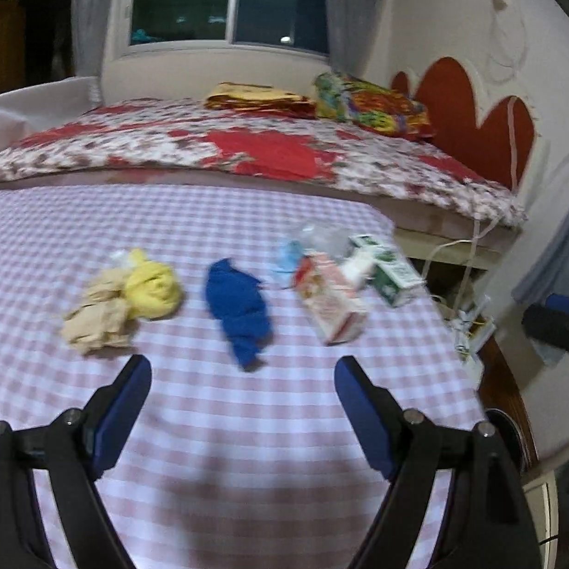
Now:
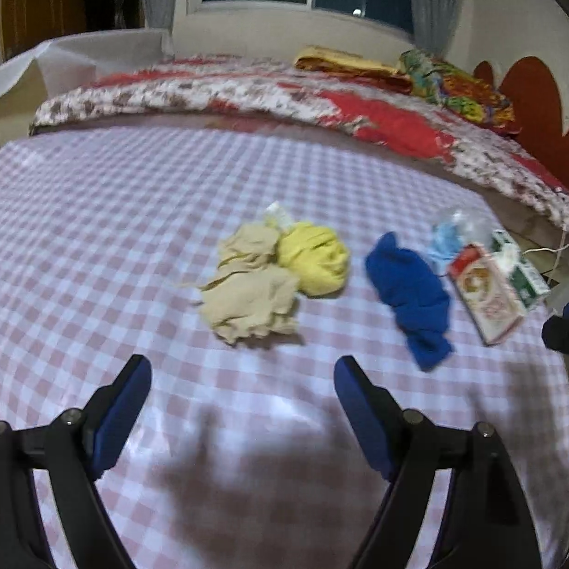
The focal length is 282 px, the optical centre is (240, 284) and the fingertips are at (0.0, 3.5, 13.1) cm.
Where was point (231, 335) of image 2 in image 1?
[82, 349]
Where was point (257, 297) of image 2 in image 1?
[94, 322]
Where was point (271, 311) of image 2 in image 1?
[103, 331]
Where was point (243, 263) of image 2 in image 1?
[92, 299]
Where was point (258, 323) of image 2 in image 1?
[92, 339]
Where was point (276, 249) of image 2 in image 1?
[120, 286]
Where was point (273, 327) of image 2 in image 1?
[108, 342]
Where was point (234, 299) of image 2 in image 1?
[81, 324]
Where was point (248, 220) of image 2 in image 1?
[114, 264]
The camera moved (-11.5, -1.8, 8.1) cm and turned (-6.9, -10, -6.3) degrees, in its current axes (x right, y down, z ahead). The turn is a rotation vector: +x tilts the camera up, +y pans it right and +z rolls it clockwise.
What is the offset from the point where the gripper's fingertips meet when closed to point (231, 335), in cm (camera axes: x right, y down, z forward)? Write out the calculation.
In image 1: (82, 349)
Lens distortion: too large to triangulate
Depth ≈ 19.8 cm
Right of the camera = (x - centre x) × depth / focal length = (231 - 240) × 19.8 / 282 = -0.6 cm
Down from the camera = (y - centre y) × depth / focal length = (335 - 284) × 19.8 / 282 = 3.6 cm
Offset = (right, down, depth) - fingertips = (-0.6, 3.6, 19.8) - (0.0, 3.5, 13.1) = (-0.6, 0.1, 6.7) cm
Is that point where the fingertips would close? no
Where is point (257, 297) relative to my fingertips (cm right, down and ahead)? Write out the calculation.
In image 1: (94, 322)
Lens distortion: too large to triangulate
Depth ≈ 20.5 cm
Right of the camera = (x - centre x) × depth / focal length = (257 - 240) × 20.5 / 282 = 1.2 cm
Down from the camera = (y - centre y) × depth / focal length = (297 - 284) × 20.5 / 282 = 0.9 cm
Offset = (right, down, depth) - fingertips = (1.2, 0.9, 20.5) - (0.0, 3.5, 13.1) = (1.2, -2.6, 7.4) cm
Is that point where the fingertips would close? no
